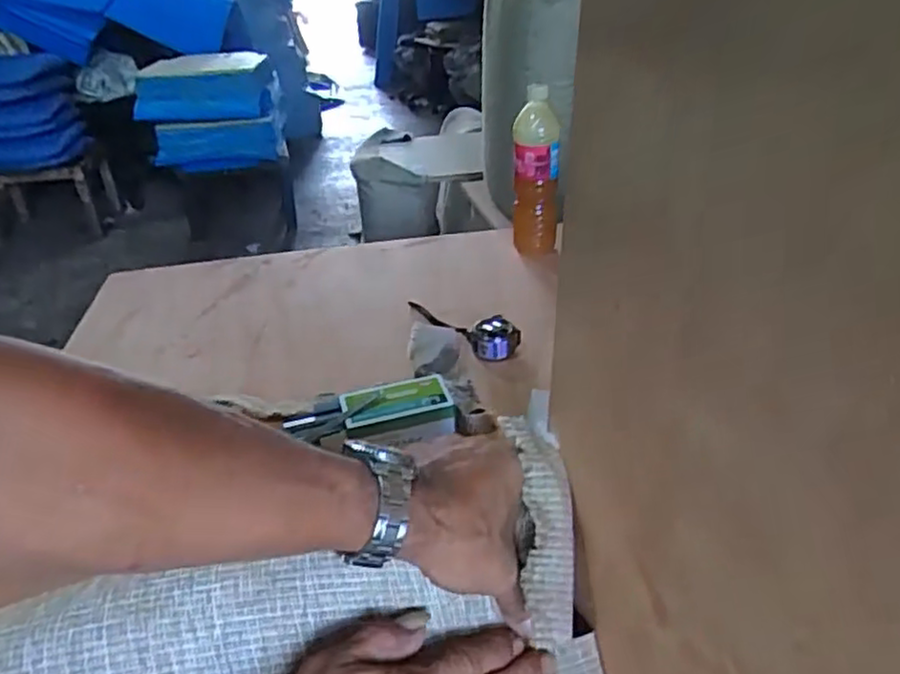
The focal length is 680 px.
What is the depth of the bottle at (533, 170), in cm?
113.0
